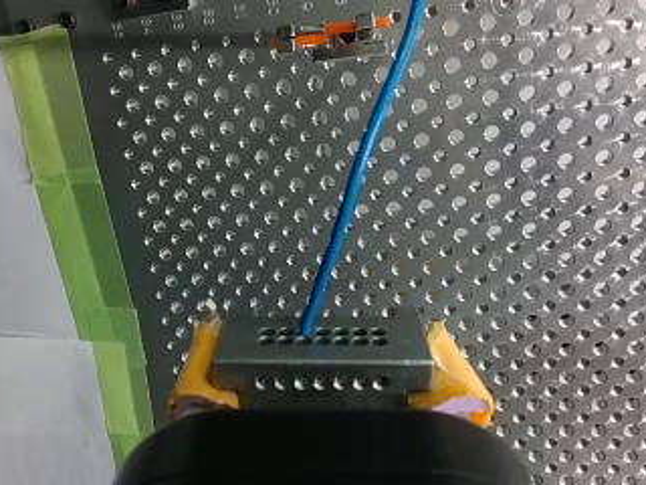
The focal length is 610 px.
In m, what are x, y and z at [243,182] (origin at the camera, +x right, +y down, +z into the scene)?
(-0.052, -0.039, 0.393)

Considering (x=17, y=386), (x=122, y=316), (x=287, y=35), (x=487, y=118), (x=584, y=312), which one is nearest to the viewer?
(x=287, y=35)

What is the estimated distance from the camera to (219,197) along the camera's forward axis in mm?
399

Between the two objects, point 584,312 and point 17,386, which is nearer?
point 584,312

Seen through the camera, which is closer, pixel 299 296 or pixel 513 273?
pixel 513 273

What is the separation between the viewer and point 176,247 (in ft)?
1.37

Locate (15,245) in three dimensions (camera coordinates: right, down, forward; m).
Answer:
(-0.224, 0.002, 0.440)

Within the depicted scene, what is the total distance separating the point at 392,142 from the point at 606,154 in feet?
0.40

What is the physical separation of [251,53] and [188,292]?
168 mm

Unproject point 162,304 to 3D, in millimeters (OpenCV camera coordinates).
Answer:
(-115, 44, 432)

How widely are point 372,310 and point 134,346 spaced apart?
0.593 feet

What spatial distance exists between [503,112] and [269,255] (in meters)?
0.17

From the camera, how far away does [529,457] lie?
0.42m

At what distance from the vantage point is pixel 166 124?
1.281 ft

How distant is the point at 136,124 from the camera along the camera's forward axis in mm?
394

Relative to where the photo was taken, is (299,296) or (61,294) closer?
(299,296)

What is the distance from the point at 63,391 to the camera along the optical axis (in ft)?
1.56

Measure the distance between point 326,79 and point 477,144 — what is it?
0.10m

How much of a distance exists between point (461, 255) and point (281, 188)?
121 millimetres

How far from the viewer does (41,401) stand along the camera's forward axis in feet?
1.59

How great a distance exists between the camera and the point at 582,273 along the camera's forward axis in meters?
0.37

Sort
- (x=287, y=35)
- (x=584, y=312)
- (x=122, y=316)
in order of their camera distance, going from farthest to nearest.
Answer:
(x=122, y=316), (x=584, y=312), (x=287, y=35)

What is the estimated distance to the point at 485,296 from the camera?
38.7cm
